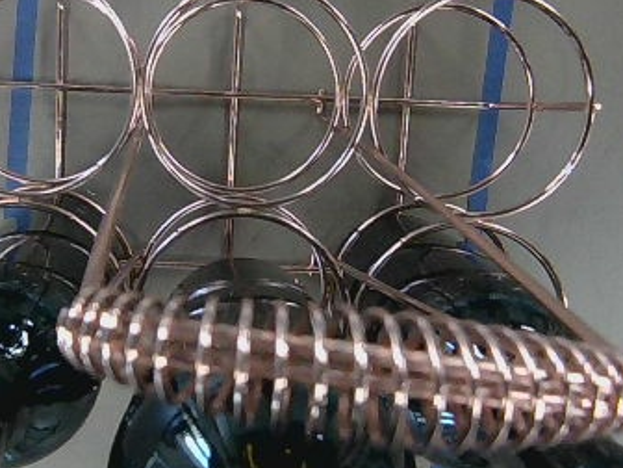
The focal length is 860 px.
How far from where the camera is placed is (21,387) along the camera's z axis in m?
0.25

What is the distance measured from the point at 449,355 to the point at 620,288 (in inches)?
14.76

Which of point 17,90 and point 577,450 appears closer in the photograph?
point 577,450

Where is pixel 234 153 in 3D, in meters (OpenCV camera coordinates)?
(-0.039, -0.041, 0.433)

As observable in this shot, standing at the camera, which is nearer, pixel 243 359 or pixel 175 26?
pixel 243 359

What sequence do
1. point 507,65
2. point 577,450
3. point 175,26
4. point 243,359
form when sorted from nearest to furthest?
point 243,359
point 577,450
point 175,26
point 507,65

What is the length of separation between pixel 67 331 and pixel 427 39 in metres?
0.35

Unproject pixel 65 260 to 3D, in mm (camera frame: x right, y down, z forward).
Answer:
(-90, 10, 306)

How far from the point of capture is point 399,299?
32.6 cm

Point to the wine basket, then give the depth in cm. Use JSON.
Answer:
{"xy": [353, 357], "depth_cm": 12.6}

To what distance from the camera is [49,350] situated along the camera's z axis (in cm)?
26.3

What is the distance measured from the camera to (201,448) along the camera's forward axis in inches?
7.10

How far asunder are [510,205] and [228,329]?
35.8 centimetres

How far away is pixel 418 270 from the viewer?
0.34 metres

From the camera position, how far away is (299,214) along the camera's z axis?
44.4cm

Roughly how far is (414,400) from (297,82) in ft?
1.06

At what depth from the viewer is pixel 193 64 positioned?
425mm

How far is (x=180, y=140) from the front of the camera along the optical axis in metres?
0.43
